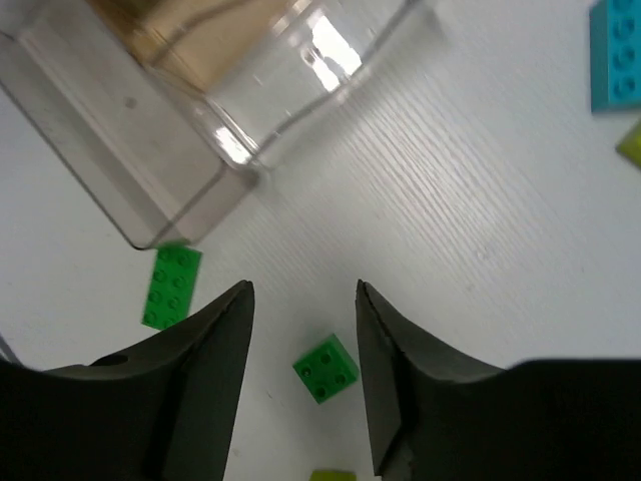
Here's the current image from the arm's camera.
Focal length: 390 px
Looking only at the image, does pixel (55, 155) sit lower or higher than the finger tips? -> higher
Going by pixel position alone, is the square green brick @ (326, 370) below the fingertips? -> yes
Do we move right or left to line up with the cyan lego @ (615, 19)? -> right
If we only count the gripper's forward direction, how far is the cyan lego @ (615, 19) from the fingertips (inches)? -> 6.1
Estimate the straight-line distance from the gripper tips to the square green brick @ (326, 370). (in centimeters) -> 12.4
